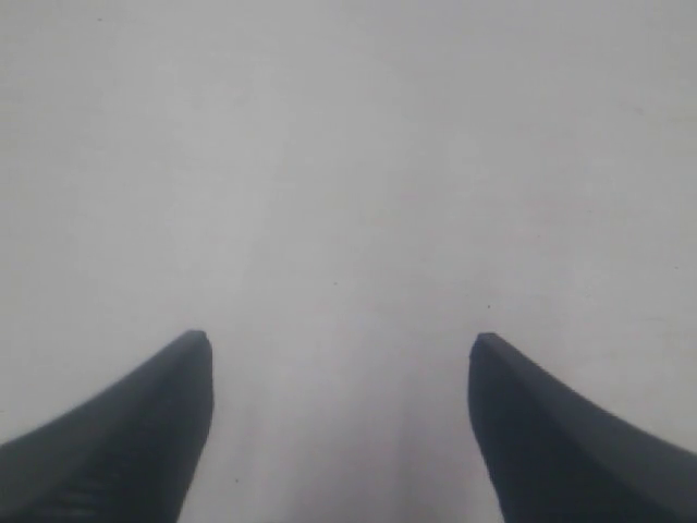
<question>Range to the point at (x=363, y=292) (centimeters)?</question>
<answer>26.8 cm.</answer>
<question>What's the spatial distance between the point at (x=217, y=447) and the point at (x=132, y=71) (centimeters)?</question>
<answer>20.7 cm.</answer>
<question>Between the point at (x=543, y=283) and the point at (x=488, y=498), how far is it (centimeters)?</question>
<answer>10.6 cm.</answer>
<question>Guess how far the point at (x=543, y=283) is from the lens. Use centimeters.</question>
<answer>27.5 cm.</answer>
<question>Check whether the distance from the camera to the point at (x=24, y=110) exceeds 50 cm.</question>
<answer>No.</answer>
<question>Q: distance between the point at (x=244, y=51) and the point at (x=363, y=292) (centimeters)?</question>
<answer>15.8 cm.</answer>
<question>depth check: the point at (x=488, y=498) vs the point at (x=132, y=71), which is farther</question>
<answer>The point at (x=132, y=71).</answer>
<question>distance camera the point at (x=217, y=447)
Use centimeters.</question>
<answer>24.0 cm.</answer>
